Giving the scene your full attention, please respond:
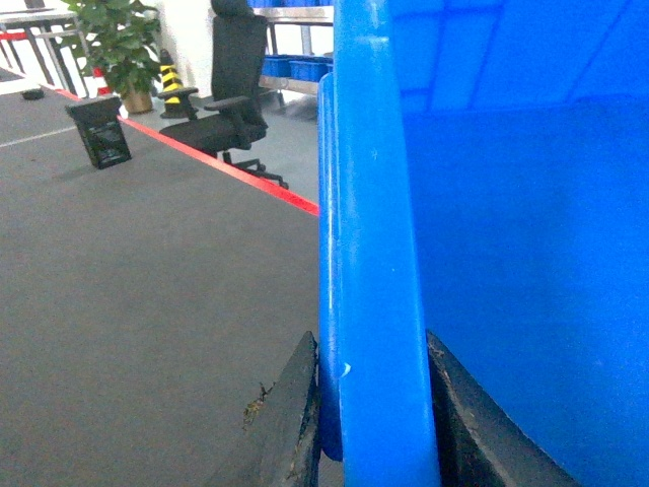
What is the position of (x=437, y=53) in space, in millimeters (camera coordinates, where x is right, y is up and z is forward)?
(60, 115, 236)

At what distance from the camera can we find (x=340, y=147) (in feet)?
0.298

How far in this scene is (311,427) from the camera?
0.076m

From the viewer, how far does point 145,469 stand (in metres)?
0.342

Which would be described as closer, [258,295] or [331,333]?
[331,333]

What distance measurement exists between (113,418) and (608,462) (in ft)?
1.294

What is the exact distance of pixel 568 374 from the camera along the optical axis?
21.2 cm

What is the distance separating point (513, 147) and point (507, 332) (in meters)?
0.129

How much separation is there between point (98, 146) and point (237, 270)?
1.904ft

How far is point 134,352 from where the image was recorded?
17.96 inches

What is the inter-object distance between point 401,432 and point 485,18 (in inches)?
9.06

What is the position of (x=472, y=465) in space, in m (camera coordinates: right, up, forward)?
(0.023, -0.035, 0.067)

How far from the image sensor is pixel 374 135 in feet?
0.305

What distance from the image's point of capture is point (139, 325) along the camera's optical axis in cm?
49.4

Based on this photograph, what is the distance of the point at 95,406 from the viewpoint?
1.307ft

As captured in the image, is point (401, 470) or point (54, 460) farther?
point (54, 460)

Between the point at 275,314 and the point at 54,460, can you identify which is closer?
the point at 54,460

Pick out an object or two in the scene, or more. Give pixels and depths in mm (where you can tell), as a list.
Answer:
- potted plant (122,41)
- black stand (100,132): 906 mm
- black office chair (228,91)
